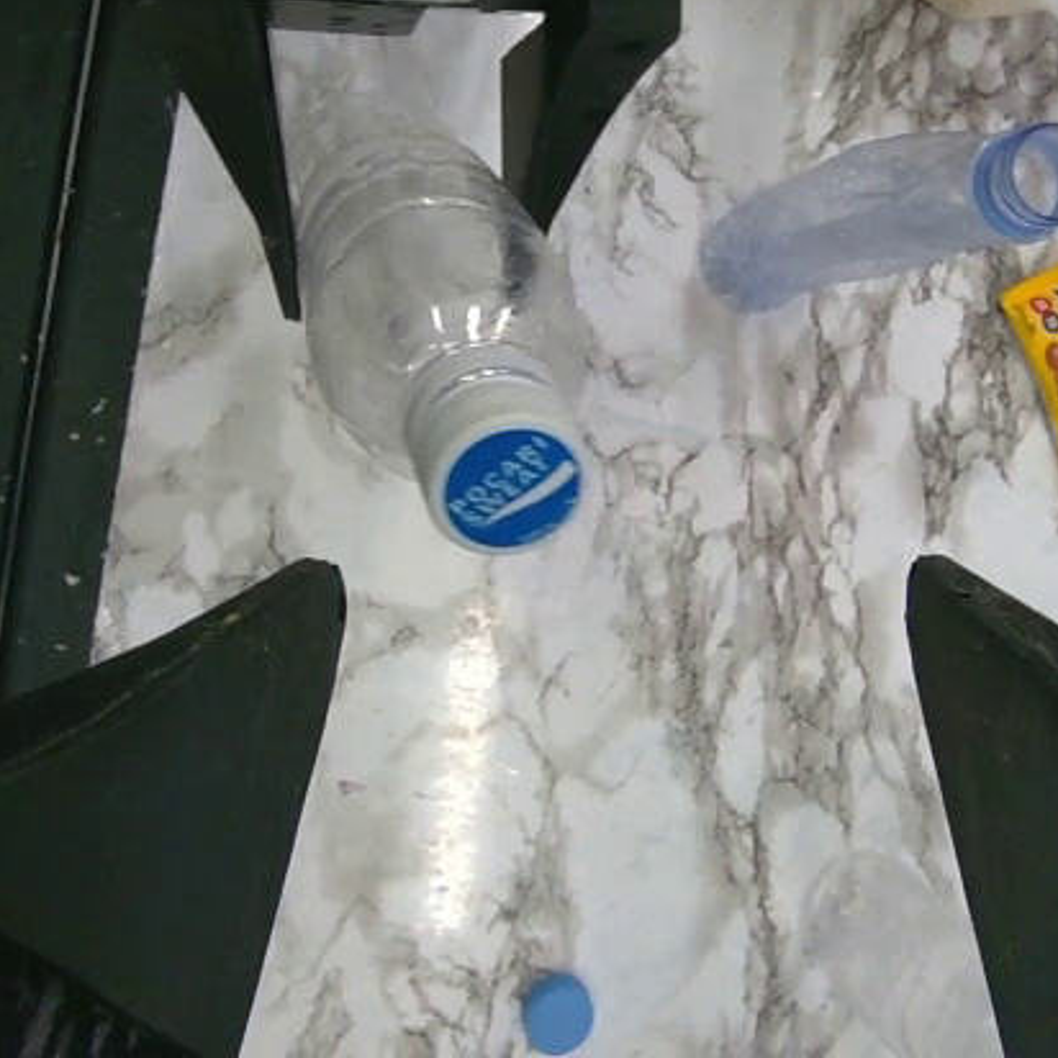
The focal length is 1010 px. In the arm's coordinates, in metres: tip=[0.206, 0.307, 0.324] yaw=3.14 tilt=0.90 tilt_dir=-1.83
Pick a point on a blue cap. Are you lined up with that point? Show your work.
Blue cap: at (555, 1005)
Where the gripper would land if lowered straight down: (429, 488)
Offset right in the picture ≈ 0.051 m
Offset up in the picture ≈ -0.236 m
Picture right, in the arm's axes = (cos(yaw), sin(yaw)) = (cos(3.14), sin(3.14)) = (-1.000, 0.002)
Picture up, in the arm's axes = (-sin(yaw), cos(yaw)) = (-0.002, -1.000)
Move = offset right × picture right + offset up × picture up = 0.051 × (-1.000, 0.002) + (-0.236) × (-0.002, -1.000) = (-0.051, 0.236) m
Goal = tip + move = (0.206, 0.307) + (-0.051, 0.236) = (0.155, 0.543) m
Distance to move = √((-0.051)² + 0.236²) = 0.241 m
Lined up (within 0.02 m)? 0.241 ≥ 0.02, so no
